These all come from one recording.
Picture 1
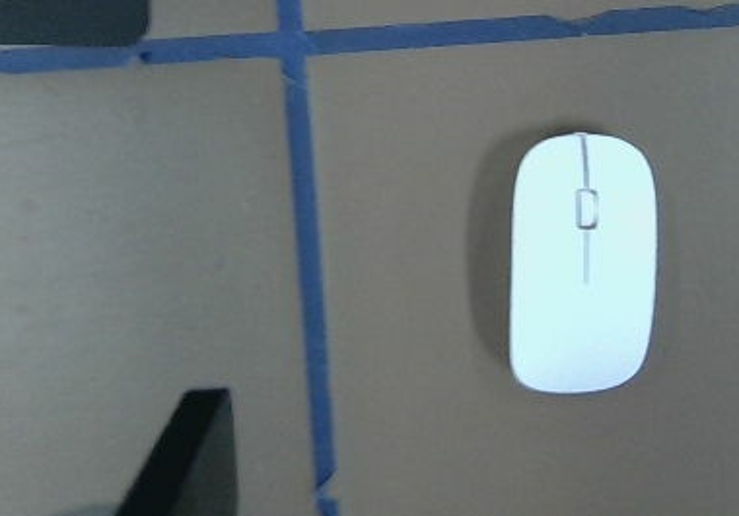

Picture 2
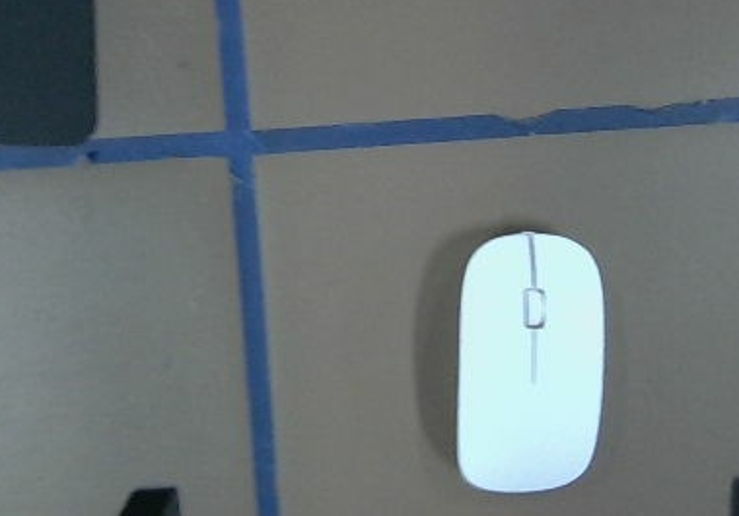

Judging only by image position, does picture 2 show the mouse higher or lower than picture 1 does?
Lower

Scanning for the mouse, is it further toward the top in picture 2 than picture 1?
No

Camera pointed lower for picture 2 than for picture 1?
No

